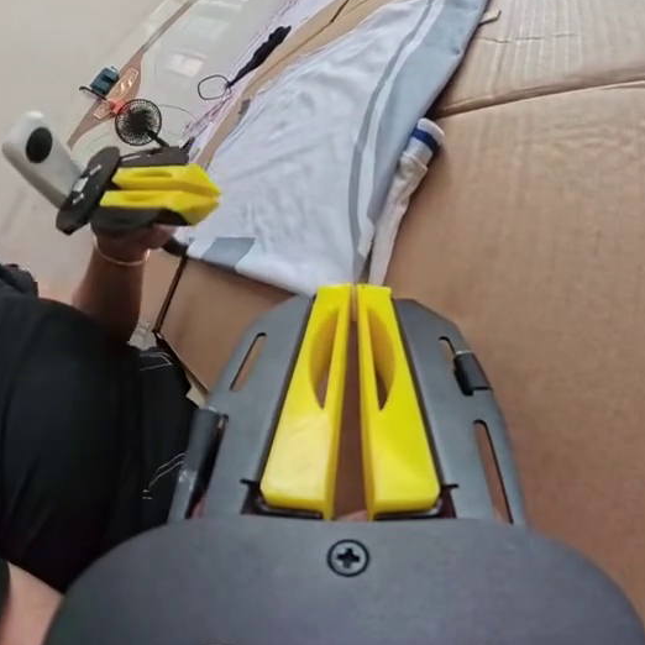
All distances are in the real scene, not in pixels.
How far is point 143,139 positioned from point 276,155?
1475 millimetres

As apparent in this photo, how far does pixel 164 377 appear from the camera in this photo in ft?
1.679

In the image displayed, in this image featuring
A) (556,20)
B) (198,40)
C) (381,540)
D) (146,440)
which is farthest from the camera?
(198,40)

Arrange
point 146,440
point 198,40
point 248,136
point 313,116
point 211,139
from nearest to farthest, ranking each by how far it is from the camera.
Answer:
point 146,440 < point 313,116 < point 248,136 < point 211,139 < point 198,40

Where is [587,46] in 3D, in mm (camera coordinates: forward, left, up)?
(175, -222, 230)

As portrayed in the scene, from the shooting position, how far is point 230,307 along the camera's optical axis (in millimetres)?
475

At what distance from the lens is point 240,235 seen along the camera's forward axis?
0.527 meters

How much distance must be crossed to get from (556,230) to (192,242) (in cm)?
70.9

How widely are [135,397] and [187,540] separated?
0.448 metres

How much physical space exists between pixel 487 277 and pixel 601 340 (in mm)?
84

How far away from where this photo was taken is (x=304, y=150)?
469mm

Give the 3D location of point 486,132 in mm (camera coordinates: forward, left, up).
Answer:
(237, -135, 156)

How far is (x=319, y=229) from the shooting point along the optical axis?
1.178 ft

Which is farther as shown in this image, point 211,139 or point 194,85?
point 194,85

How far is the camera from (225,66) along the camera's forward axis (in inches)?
80.08

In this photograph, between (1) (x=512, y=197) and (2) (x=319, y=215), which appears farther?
(2) (x=319, y=215)

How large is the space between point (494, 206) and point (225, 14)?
3.003 metres

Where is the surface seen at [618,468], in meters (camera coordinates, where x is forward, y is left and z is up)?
(0.121, -0.140, -0.076)

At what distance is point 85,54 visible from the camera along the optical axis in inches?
62.24

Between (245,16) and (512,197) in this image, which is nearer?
(512,197)

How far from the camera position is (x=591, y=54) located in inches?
6.73

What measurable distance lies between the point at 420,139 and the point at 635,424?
26.4cm

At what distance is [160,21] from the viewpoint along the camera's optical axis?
1.757 m
